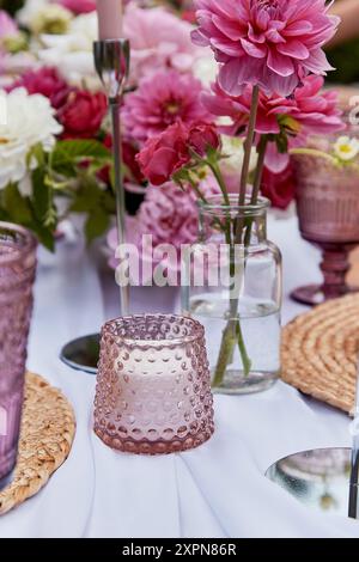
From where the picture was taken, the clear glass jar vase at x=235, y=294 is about 899 mm away.
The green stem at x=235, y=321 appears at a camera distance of 895 mm.
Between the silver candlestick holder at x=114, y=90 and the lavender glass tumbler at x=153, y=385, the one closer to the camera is the lavender glass tumbler.
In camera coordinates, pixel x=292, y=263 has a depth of 1270 mm.
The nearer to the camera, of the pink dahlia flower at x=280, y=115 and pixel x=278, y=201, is the pink dahlia flower at x=280, y=115.
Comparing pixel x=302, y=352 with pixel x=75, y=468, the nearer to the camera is pixel x=75, y=468.
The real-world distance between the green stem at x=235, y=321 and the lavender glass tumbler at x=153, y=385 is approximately 110 mm.
